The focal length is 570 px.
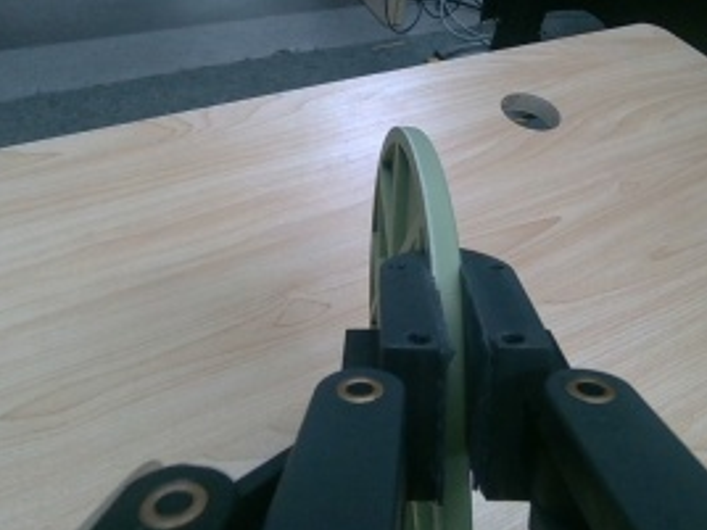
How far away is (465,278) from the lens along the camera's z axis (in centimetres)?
9.7

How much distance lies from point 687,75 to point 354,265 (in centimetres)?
40.7

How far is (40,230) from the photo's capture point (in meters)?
0.321

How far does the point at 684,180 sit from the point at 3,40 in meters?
1.528

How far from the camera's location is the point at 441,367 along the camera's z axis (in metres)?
0.078

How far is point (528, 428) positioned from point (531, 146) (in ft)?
1.233

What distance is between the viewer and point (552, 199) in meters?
0.384

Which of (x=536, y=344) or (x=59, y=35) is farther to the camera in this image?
(x=59, y=35)

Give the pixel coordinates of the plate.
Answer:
(418, 199)

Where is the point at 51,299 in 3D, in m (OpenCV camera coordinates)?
(-0.150, 0.017, 0.293)

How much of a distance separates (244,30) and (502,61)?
4.012 ft

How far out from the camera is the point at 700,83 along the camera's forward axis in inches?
20.16

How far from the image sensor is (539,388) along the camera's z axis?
76mm

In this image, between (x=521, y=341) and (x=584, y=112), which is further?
(x=584, y=112)

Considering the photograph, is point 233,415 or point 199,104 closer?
point 233,415

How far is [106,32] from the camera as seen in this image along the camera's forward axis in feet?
4.813

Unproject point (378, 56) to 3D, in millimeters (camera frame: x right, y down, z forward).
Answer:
(70, -560, 1537)

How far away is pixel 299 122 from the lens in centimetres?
40.5
